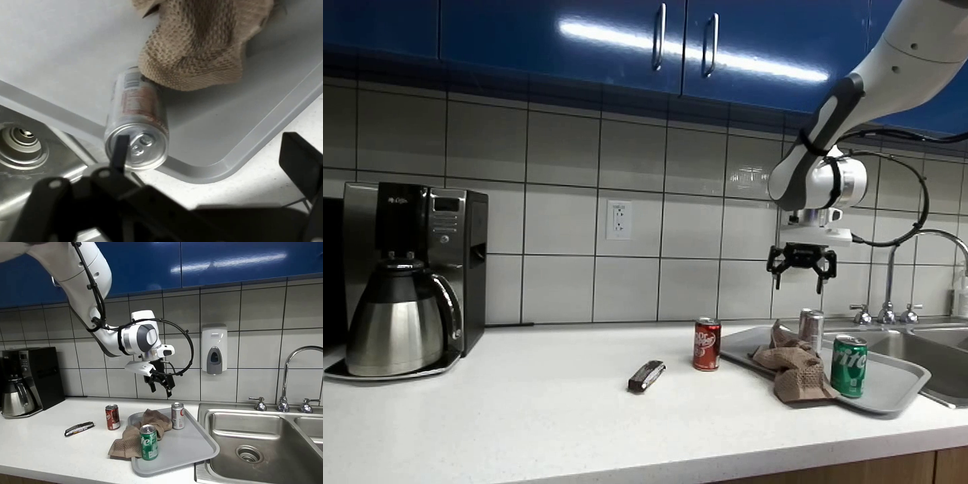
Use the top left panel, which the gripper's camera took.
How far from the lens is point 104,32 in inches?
10.90

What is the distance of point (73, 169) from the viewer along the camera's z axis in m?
0.547

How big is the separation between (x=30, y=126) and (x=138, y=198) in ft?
1.614

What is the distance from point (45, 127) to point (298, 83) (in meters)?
0.415

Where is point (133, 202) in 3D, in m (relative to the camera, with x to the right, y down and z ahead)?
(-0.009, 0.026, 0.090)

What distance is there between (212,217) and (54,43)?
0.828 ft

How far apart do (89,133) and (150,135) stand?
0.133 m

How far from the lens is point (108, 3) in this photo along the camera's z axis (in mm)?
262

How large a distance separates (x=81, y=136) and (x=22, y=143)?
303mm

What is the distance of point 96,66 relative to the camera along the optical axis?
0.976 ft

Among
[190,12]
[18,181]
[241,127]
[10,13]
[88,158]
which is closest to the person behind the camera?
[190,12]

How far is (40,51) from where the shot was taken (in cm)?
28.4

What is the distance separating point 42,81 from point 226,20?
20.3 centimetres

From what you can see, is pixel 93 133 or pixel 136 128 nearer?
pixel 136 128

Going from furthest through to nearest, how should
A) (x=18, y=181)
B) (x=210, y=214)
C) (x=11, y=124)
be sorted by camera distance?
(x=18, y=181) → (x=11, y=124) → (x=210, y=214)

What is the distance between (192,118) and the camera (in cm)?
34.6

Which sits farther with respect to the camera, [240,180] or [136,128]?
[240,180]

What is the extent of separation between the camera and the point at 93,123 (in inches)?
13.31

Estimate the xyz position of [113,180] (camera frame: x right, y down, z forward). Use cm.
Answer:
(-1.9, 2.3, 10.8)

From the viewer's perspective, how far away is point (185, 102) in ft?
1.090

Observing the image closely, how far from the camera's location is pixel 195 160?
0.388 meters

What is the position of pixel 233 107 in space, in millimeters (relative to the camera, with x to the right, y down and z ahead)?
(87, -16, 340)

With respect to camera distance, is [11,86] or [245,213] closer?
[245,213]
